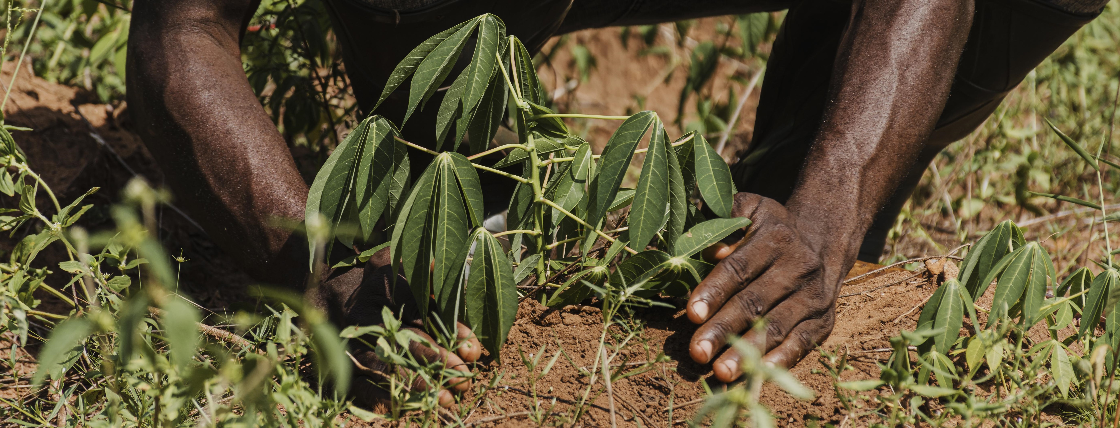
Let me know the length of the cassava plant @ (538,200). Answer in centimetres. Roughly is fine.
Looks like 42 cm.
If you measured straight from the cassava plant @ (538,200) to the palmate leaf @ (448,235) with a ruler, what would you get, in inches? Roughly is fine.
Roughly 5 in.
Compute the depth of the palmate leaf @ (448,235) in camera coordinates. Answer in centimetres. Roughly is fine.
About 91 cm.
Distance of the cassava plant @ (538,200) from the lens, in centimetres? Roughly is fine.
Roughly 99 cm from the viewpoint.
